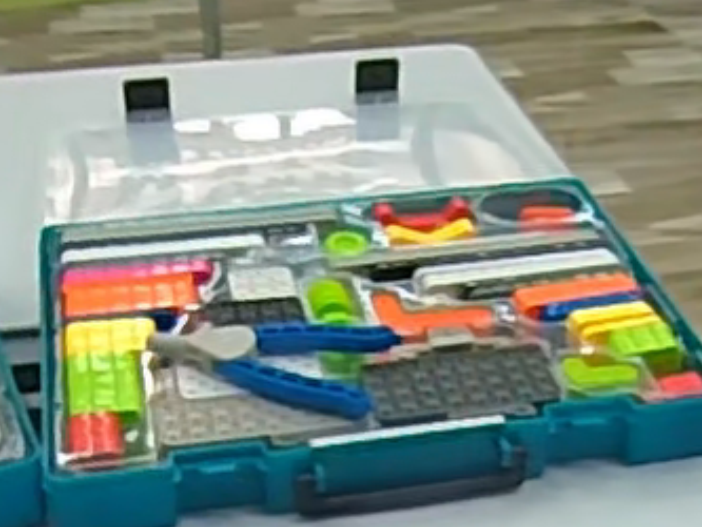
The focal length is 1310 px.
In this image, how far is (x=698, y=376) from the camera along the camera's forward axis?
0.694m

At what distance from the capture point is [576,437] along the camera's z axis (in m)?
0.666

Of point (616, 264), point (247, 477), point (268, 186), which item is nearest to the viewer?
point (247, 477)

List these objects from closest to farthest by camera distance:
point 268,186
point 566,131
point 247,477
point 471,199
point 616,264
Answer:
point 247,477 < point 616,264 < point 471,199 < point 268,186 < point 566,131

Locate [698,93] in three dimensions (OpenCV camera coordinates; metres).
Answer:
(0.748, -0.363, 2.841)

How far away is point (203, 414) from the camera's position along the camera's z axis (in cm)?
67.0

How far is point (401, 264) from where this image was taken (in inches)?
31.67

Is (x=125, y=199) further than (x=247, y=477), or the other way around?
(x=125, y=199)

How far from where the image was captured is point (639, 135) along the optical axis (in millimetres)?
2691

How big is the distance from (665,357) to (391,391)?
154mm

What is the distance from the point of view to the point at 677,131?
269.8cm

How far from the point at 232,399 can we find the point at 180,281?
0.139 m

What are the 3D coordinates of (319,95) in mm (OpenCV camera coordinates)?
(-26, -139, 1106)

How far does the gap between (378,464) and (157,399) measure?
126mm

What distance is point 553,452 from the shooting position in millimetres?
667

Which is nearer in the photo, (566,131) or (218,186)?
(218,186)

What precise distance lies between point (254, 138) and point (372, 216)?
24.8cm

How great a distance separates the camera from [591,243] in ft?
2.692

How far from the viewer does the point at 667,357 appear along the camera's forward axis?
2.342 feet

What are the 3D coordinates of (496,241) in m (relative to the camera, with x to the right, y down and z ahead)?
(0.092, -0.014, 0.831)

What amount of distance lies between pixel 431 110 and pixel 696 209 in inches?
52.14

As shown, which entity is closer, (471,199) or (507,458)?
(507,458)

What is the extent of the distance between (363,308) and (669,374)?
0.179 m
